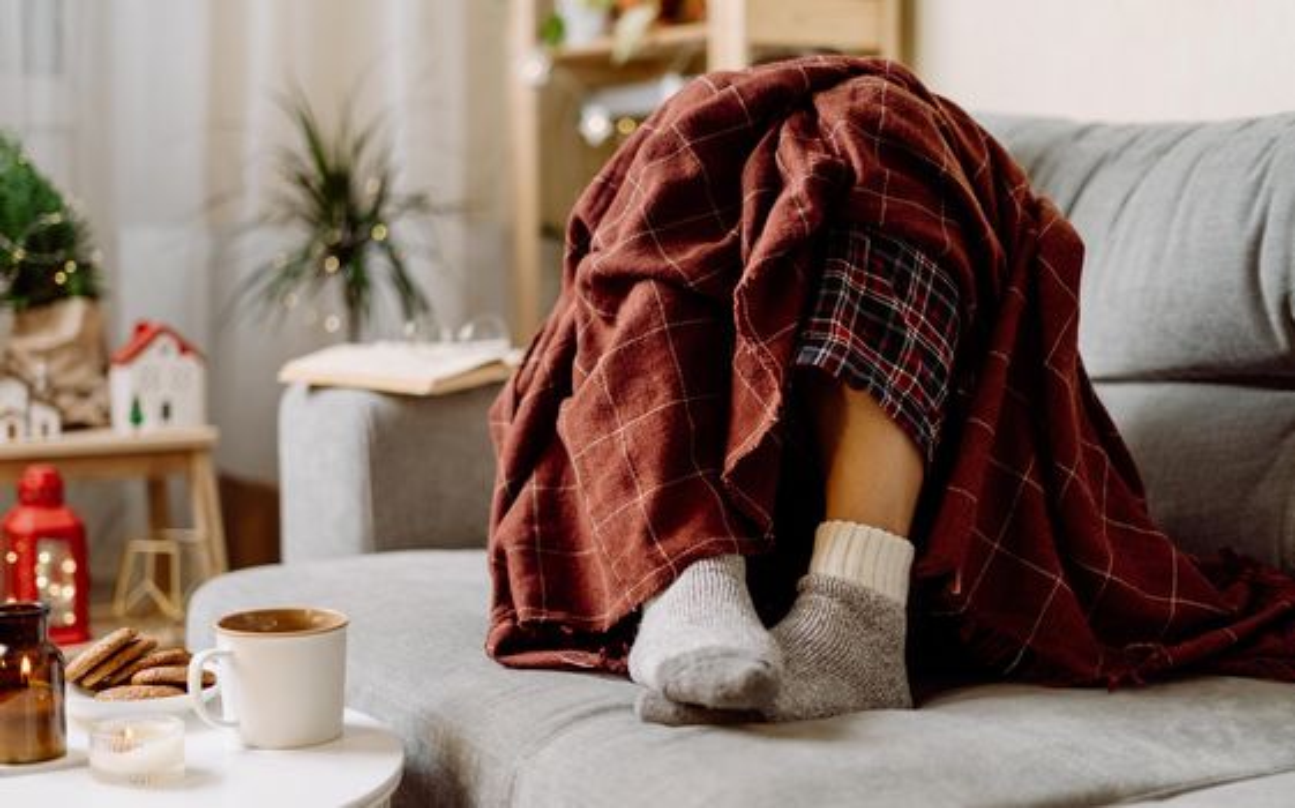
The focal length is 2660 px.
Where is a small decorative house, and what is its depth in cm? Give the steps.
Pixel: (158, 382)
Endpoints: (151, 322), (160, 428)
Apparent span = √((160 - 151)² + (428 - 322)²) = 106 px
Actual span ≈ 13.8 cm
Depth = focal length × actual span / apparent span = 2660 × 13.8 / 106 = 346.3 cm
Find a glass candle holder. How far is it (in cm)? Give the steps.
Pixel: (139, 751)
Endpoints: (91, 751), (183, 749)
Apparent span = √((183 - 91)² + (751 - 749)²) = 92 px
Actual span ≈ 6.9 cm
Depth = focal length × actual span / apparent span = 2660 × 6.9 / 92 = 199.5 cm
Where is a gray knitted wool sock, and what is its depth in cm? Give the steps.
Pixel: (832, 636)
Endpoints: (663, 723), (910, 559)
Apparent span = √((910 - 663)² + (723 - 559)²) = 296 px
Actual span ≈ 23.2 cm
Depth = focal length × actual span / apparent span = 2660 × 23.2 / 296 = 208.5 cm
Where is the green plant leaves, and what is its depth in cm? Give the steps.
Pixel: (338, 220)
Endpoints: (298, 93), (352, 338)
Apparent span = √((352 - 298)² + (338 - 93)²) = 251 px
Actual span ≈ 35.9 cm
Depth = focal length × actual span / apparent span = 2660 × 35.9 / 251 = 380.5 cm
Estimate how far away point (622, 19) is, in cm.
379.3
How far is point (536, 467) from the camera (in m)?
2.317
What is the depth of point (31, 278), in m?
3.451
